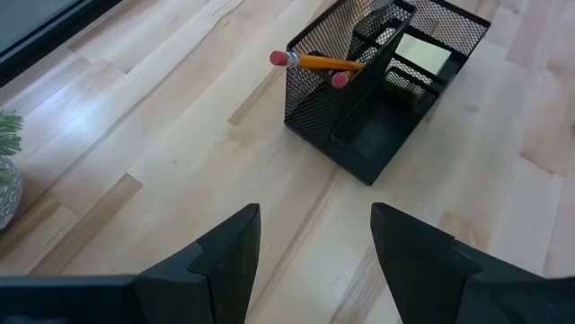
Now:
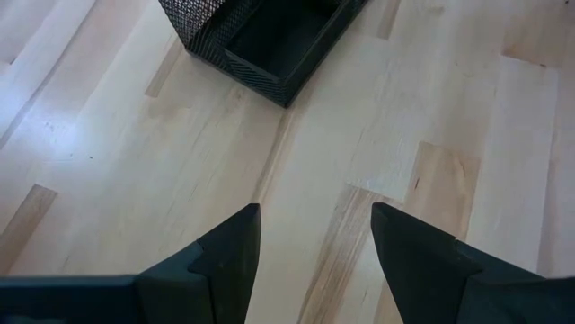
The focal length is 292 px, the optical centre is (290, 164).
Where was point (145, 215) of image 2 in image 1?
[211, 219]
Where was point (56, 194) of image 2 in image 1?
[141, 185]
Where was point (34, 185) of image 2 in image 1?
[125, 174]
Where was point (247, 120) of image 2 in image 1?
[307, 161]
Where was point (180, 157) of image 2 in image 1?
[247, 179]
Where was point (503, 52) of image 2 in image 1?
[520, 154]
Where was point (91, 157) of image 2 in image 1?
[175, 161]
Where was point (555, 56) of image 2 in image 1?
[561, 166]
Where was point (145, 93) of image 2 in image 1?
[228, 120]
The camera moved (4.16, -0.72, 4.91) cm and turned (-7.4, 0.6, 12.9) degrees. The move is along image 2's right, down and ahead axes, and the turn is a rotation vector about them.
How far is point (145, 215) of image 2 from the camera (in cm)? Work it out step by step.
In image 1: (211, 219)
Lens distortion: small
Corrected for the turn = (211, 219) rotated by (7.4, -0.6, -12.9) degrees = (219, 197)
Shift in x = 219 − 145 = 74 px
Pixels from centre = 219 − 290 = -71 px
Depth = (focal length × move right − pixels from centre × move ahead) / shift = (292 × 4.16 − (-71) × 4.91) / 74 = (1214.72 − (-348.61)) / 74 = 1563.33 / 74 = 21.1 cm
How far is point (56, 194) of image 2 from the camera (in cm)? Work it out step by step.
In image 1: (141, 185)
Lens distortion: small
Corrected for the turn = (141, 185) rotated by (7.4, -0.6, -12.9) degrees = (143, 181)
Shift in x = 143 − 56 = 87 px
Pixels from centre = 143 − 290 = -147 px
Depth = (focal length × move right − pixels from centre × move ahead) / shift = (292 × 4.16 − (-147) × 4.91) / 87 = (1214.72 − (-721.77)) / 87 = 1936.49 / 87 = 22.3 cm
